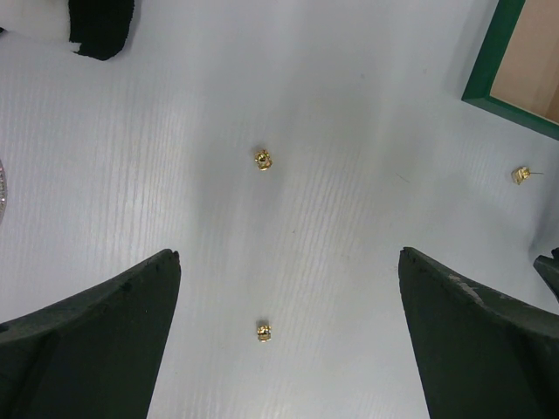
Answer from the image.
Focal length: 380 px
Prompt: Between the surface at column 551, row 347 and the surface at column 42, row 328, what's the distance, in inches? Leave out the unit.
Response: 3.7

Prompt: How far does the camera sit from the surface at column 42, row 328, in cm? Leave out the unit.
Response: 7.6

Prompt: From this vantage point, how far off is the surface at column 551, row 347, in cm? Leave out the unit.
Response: 6.0

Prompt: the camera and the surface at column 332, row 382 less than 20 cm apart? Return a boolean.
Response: False

